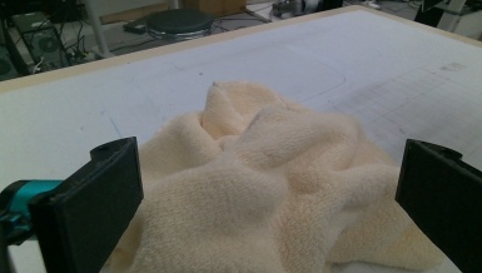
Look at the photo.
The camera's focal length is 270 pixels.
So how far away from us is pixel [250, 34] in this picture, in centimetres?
54.8cm.
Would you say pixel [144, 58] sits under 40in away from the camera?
Yep.
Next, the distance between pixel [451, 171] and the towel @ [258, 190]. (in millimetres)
80mm.
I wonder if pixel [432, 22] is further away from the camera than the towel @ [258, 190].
Yep.
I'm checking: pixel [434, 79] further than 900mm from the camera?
Nope.
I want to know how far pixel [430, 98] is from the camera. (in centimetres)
38.2cm.
